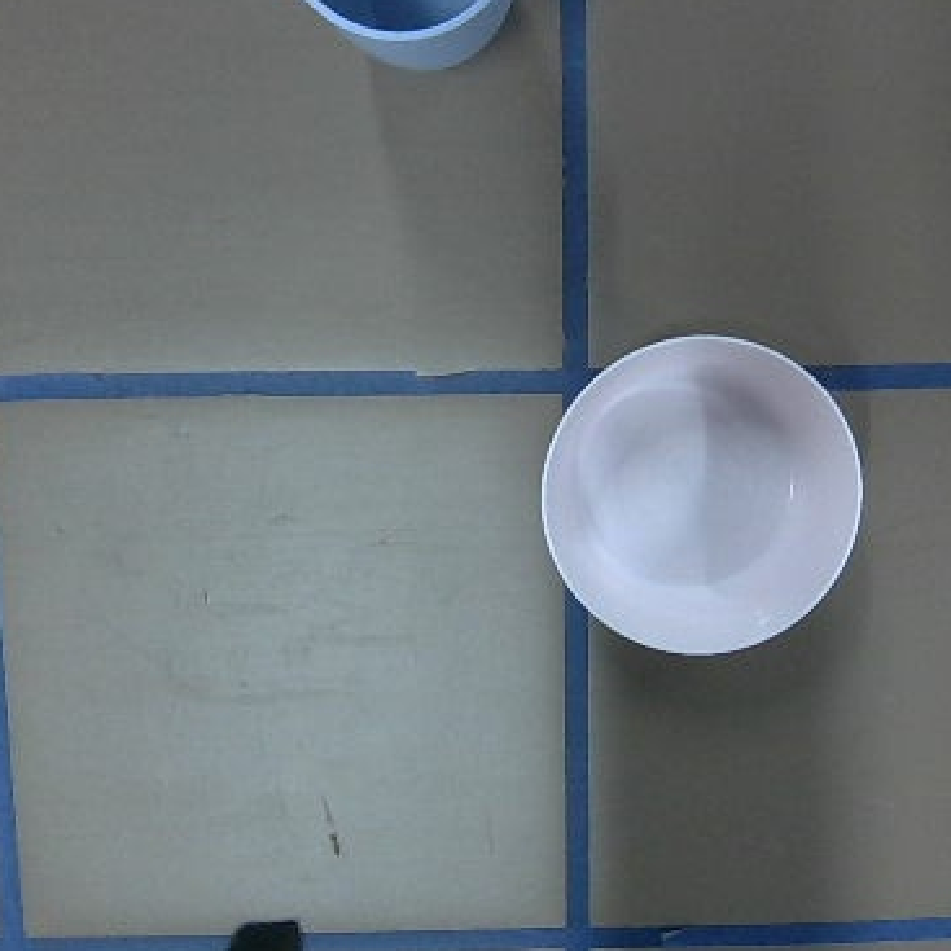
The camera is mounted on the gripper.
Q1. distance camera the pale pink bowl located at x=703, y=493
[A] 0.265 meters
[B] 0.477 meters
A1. [B] 0.477 meters

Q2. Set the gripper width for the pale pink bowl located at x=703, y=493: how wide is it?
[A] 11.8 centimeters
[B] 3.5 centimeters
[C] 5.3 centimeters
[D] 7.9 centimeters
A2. [A] 11.8 centimeters

